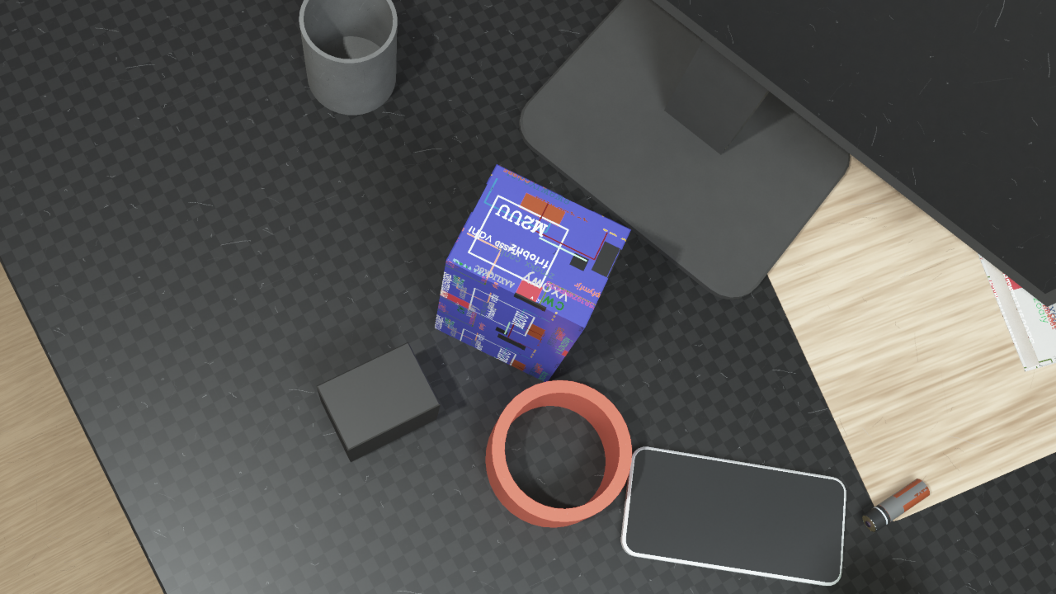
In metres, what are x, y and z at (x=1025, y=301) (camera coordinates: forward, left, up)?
(0.816, -0.371, -0.003)

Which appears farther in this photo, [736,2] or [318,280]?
[318,280]

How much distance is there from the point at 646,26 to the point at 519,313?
31.1cm

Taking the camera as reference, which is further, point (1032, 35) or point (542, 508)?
point (542, 508)

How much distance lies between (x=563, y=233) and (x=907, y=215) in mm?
344

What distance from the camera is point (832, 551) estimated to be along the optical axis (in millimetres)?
758

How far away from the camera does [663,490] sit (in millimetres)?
755

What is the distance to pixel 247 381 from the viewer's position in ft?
2.456

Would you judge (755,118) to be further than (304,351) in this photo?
Yes

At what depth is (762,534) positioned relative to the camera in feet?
2.478

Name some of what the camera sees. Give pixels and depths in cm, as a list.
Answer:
- phone (734, 516): 75.6 cm

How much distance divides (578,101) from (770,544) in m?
0.352

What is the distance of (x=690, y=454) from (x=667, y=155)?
0.738 ft

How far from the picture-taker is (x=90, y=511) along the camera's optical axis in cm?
158.8

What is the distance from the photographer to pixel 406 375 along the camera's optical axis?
705mm

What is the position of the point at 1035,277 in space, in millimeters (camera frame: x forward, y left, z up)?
(676, -314, 12)

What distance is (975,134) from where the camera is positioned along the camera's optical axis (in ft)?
2.012

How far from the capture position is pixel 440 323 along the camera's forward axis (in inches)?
29.78
